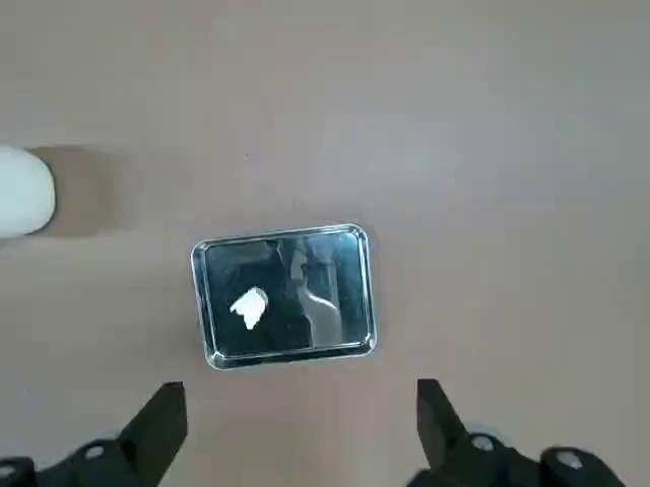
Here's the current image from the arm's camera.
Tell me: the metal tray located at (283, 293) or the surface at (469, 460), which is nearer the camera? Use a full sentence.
The metal tray located at (283, 293) and the surface at (469, 460) differ in depth, and the closer of them is the surface at (469, 460).

